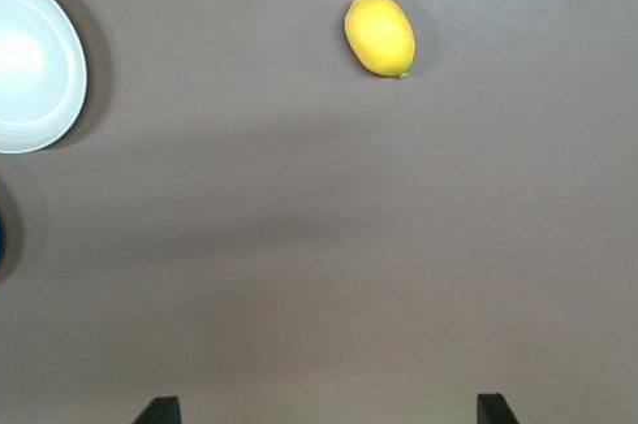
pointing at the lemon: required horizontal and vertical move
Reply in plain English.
Jog 27 mm to the right and 211 mm up.
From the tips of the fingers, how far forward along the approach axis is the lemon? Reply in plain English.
358 mm in the pointing direction.
